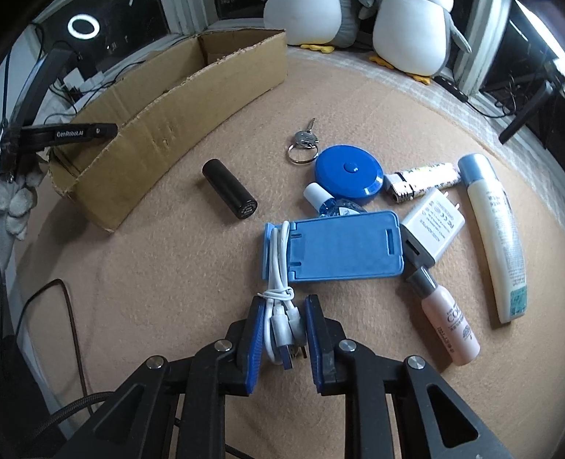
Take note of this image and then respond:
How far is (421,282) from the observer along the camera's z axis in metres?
0.111

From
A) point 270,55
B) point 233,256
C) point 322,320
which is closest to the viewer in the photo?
point 322,320

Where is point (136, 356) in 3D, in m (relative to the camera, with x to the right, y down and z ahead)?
(-0.099, 0.082, 0.110)

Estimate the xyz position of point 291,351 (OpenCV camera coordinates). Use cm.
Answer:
(0.5, 6.0, 10.1)

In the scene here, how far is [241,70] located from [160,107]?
3.27 inches

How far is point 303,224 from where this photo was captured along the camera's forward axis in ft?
0.405

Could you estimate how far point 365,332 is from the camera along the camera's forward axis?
4.47 inches

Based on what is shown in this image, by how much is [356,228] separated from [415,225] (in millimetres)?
40

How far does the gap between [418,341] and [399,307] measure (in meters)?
0.026

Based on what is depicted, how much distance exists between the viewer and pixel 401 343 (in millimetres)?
109

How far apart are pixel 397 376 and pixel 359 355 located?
17 millimetres

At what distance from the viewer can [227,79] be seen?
6.21 inches

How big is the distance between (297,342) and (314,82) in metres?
0.269

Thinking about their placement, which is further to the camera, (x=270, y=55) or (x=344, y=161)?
(x=270, y=55)

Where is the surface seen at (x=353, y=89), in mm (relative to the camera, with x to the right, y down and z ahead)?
(83, -167, 222)

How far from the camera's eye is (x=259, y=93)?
207 mm

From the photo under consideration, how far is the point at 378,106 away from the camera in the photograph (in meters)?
0.206

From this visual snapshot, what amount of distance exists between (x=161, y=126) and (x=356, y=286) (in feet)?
0.564

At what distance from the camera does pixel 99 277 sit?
0.136 metres

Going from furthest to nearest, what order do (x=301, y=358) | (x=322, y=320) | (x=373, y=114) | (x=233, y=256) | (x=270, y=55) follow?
1. (x=373, y=114)
2. (x=270, y=55)
3. (x=233, y=256)
4. (x=301, y=358)
5. (x=322, y=320)

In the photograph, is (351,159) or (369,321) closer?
(369,321)

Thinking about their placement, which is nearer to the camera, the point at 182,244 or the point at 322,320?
the point at 322,320

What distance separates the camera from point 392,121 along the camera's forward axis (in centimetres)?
19.4
